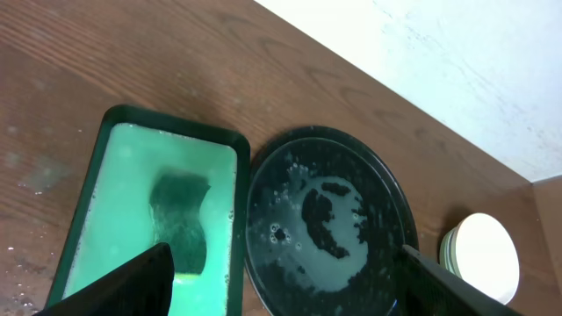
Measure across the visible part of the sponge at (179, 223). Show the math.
Actual size ≈ 5.7 cm
Opposite edges: (153, 222), (200, 224)
Size in pixels = √((200 - 153)² + (224 - 222)²) = 47 px
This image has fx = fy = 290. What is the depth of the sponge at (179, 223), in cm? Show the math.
Depth = focal length · actual size / size in pixels = 290 · 5.7 / 47 = 35.2 cm
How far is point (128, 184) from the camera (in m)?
0.35
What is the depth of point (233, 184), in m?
0.41
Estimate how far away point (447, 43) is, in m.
0.59
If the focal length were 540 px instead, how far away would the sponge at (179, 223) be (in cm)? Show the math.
Depth = focal length · actual size / size in pixels = 540 · 5.7 / 47 = 65.5 cm
